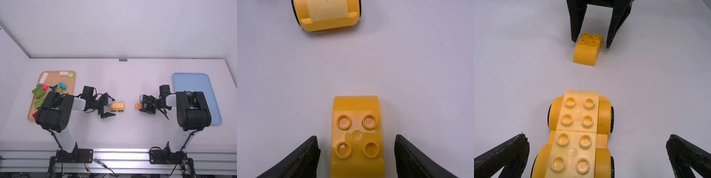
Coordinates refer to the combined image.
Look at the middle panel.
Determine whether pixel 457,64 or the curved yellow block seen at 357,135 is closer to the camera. curved yellow block seen at 357,135
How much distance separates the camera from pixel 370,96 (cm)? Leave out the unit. 10.1
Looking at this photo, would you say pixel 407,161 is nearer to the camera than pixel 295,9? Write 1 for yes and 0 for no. 1
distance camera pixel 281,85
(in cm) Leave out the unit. 12.4
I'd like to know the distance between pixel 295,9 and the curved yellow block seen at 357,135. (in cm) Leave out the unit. 11.5
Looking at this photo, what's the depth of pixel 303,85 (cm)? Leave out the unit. 12.4
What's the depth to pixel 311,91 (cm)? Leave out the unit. 12.2
